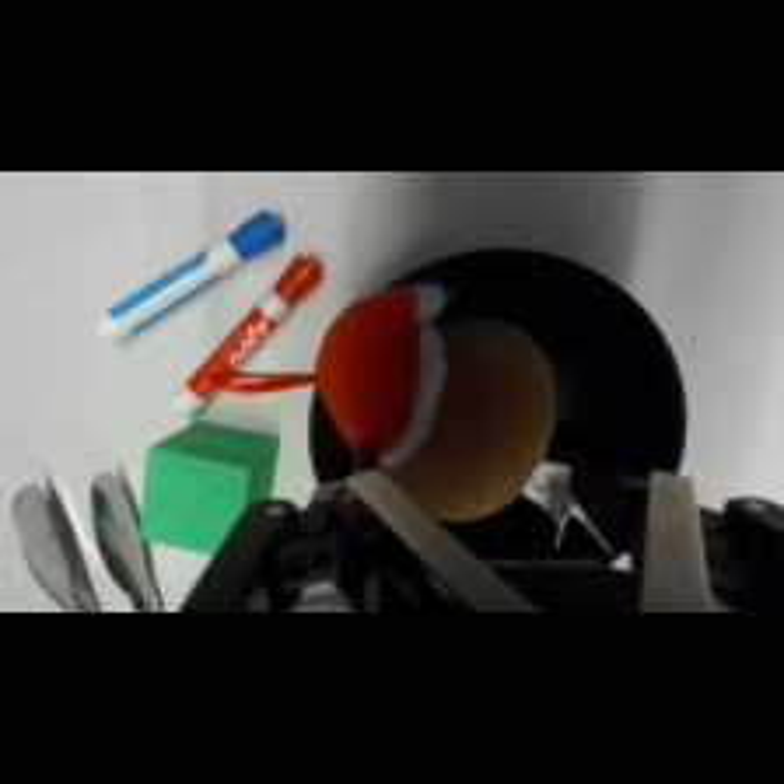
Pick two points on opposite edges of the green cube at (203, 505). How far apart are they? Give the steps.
True size ≈ 7.4 cm
Edges: (194, 552), (219, 425)
Size in pixels = sqrt((219 - 194)^2 + (552 - 425)^2) = 129 px
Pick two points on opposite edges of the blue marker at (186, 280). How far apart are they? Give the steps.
True size ≈ 12.5 cm
Edges: (102, 335), (282, 219)
Size in pixels = sqrt((282 - 102)^2 + (335 - 219)^2) = 214 px
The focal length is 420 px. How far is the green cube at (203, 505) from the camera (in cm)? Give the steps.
Distance = focal length * true size / size in pixels = 420 * 7.4 / 129 = 24.1 cm
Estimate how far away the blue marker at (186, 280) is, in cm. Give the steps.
Distance = focal length * true size / size in pixels = 420 * 12.5 / 214 = 24.5 cm
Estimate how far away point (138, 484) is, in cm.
28.4
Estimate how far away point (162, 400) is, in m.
0.271
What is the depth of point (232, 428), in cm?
27.1
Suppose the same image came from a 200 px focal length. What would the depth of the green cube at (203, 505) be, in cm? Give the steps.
Distance = focal length * true size / size in pixels = 200 * 7.4 / 129 = 11.5 cm
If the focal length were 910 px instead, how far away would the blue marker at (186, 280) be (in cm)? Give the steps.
Distance = focal length * true size / size in pixels = 910 * 12.5 / 214 = 53.2 cm
